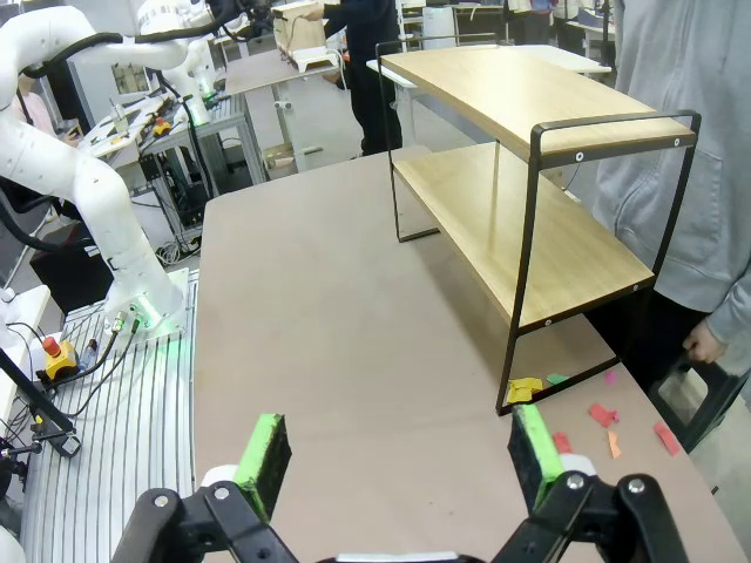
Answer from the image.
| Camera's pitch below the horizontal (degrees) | 41 |
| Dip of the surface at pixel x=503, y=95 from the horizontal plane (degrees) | 1 |
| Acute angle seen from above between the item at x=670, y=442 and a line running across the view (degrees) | 72 |
